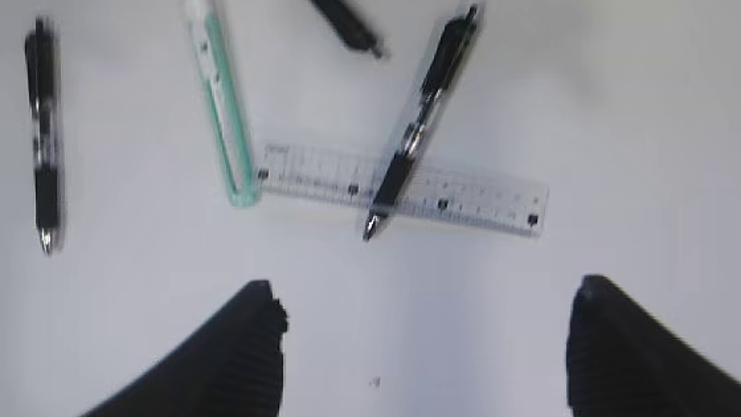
> What's the along-axis gap between the gripper tips and the ruler located at (463, 188) in centimeters?
approx. 21.9 cm
> Is the gripper currently to the right of the ruler located at (463, 188), so that it must move left? Reply YES or NO.
NO
